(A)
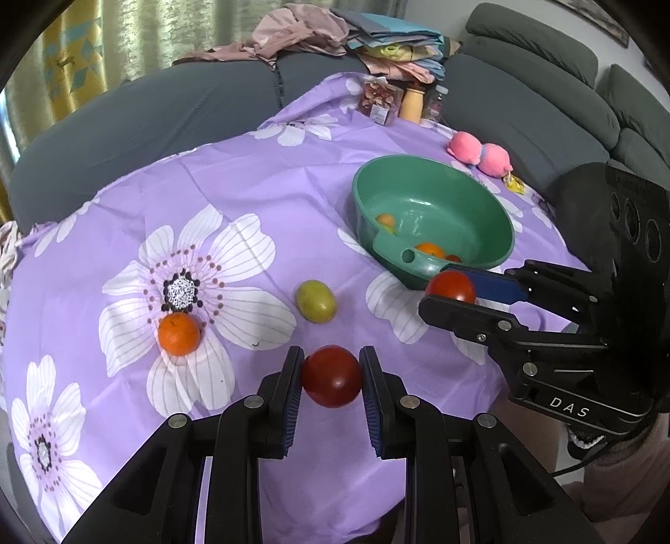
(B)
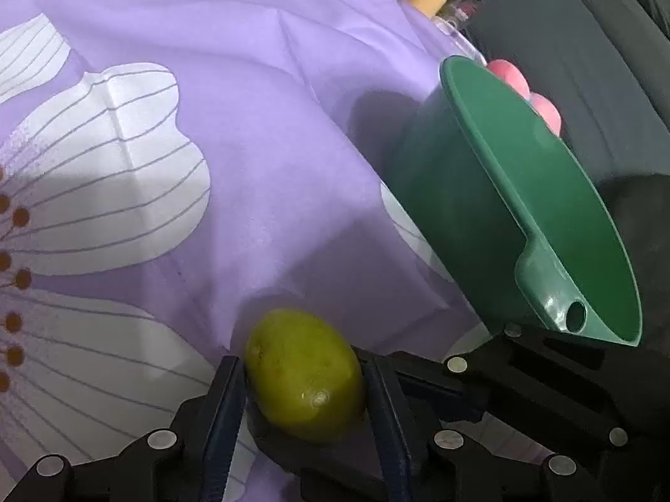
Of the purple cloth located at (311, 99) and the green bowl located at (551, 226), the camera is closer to the purple cloth.
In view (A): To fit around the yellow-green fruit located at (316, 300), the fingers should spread 4 centimetres.
